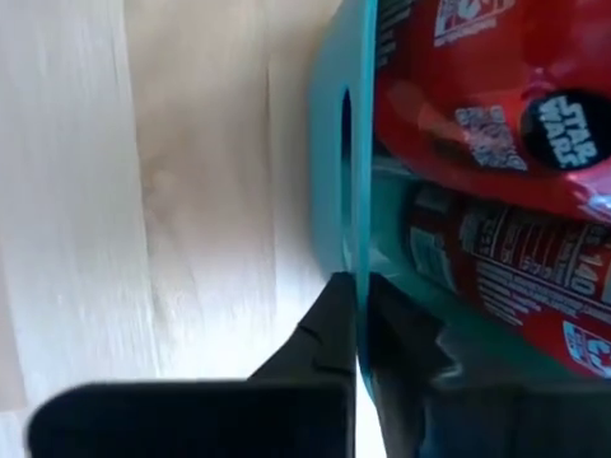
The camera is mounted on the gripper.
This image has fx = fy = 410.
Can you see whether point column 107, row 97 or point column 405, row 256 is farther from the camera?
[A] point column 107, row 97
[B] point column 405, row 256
B

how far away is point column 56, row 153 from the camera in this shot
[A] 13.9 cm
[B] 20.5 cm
A

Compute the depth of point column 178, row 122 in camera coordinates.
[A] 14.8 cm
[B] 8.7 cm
A

